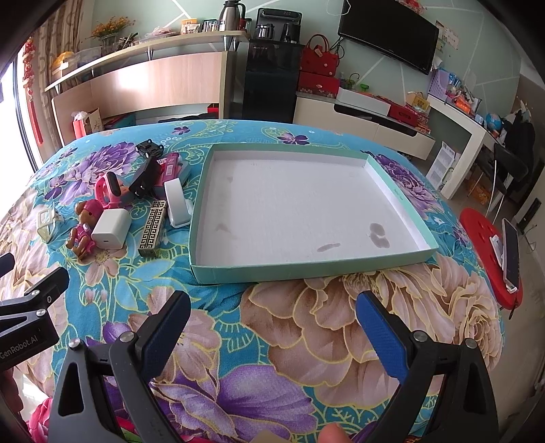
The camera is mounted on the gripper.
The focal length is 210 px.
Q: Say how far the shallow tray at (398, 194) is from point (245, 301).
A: 27.8 centimetres
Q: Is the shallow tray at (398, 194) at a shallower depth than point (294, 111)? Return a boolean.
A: true
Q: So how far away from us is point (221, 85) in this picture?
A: 81.1 centimetres
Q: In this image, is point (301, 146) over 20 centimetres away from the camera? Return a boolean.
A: true
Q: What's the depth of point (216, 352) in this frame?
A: 14.4 centimetres
